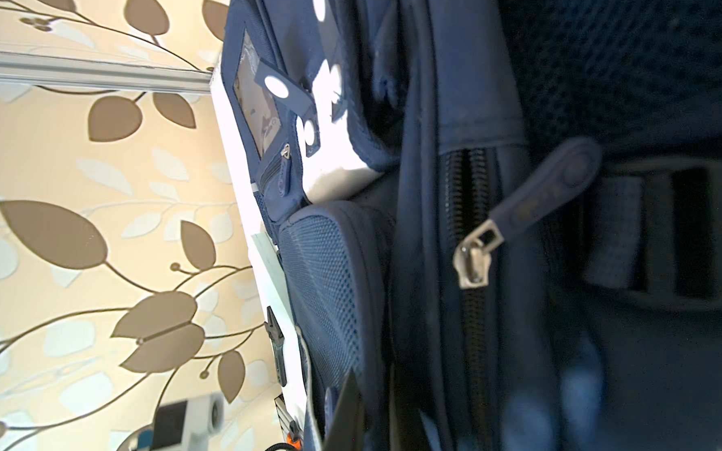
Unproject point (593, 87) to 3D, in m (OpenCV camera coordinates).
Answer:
(0.052, -0.029, 0.057)

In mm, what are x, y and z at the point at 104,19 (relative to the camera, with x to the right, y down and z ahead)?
(-374, -282, 415)

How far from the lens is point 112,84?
1.772 ft

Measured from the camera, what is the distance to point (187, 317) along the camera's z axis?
0.610 metres

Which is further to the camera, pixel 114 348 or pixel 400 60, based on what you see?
pixel 114 348

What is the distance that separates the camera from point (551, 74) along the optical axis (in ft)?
0.207

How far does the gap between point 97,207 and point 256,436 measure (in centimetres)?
59.0

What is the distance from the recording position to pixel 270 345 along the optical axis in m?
0.712

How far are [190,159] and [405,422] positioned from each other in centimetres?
69.8

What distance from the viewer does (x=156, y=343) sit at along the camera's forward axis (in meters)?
0.578

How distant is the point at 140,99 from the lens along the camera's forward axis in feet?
1.875

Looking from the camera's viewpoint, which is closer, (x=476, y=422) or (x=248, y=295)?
(x=476, y=422)

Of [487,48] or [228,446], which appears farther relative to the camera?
[228,446]

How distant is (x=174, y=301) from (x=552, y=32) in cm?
71.8

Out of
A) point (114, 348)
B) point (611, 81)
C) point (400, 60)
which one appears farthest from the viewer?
point (114, 348)

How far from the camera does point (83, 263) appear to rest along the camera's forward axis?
0.520m

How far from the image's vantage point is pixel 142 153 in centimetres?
57.3

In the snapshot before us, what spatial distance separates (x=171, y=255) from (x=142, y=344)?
0.170 m

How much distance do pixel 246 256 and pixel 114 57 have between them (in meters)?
0.421

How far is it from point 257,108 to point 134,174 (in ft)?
1.593

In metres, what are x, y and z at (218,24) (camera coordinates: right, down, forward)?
(-0.237, -0.316, 0.465)

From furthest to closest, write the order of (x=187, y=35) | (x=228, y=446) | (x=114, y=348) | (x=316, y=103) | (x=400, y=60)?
1. (x=228, y=446)
2. (x=114, y=348)
3. (x=187, y=35)
4. (x=316, y=103)
5. (x=400, y=60)

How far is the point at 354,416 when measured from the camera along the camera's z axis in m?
0.069
